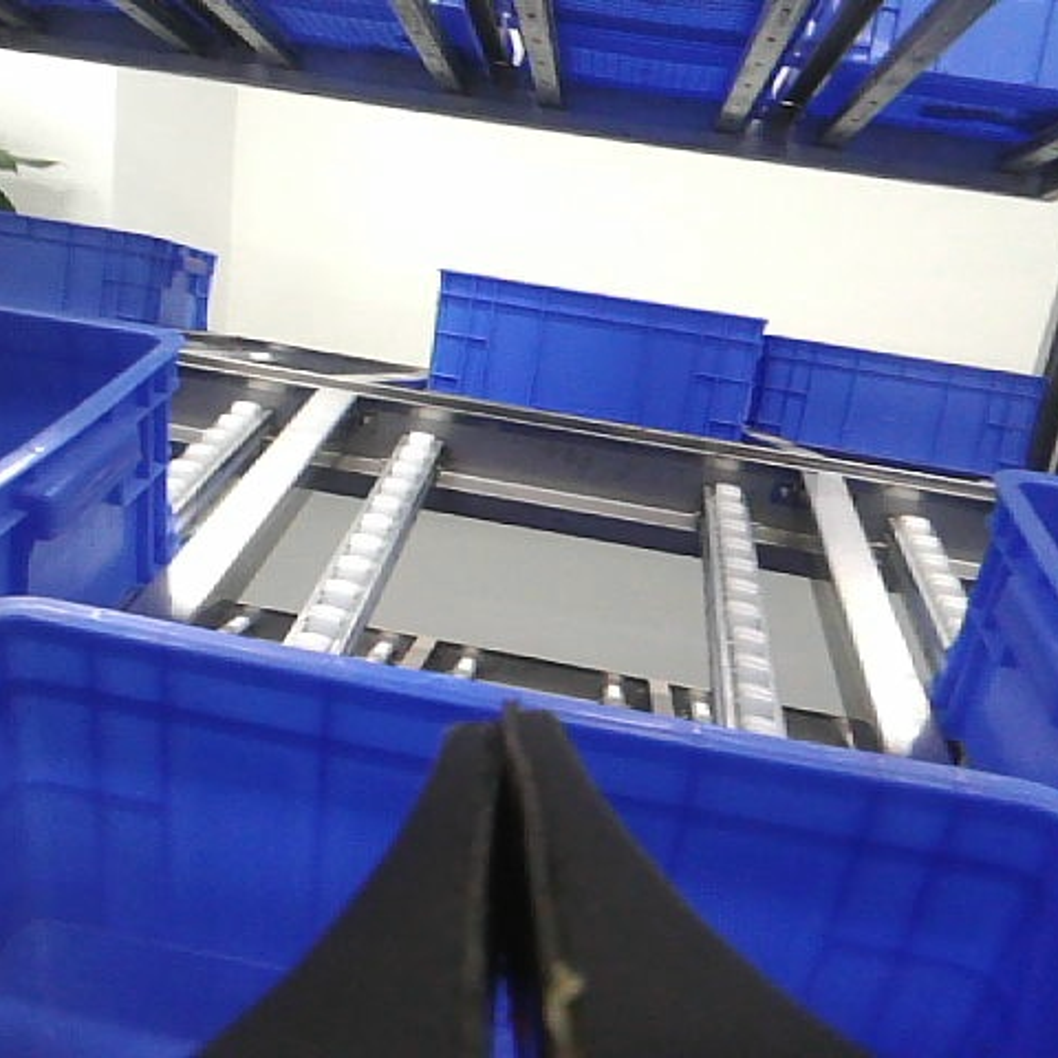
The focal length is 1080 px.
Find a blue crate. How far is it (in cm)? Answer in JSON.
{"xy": [516, 342], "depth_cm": 141.8}
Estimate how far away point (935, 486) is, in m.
1.052
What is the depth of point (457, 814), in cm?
9.1
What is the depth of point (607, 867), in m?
0.083
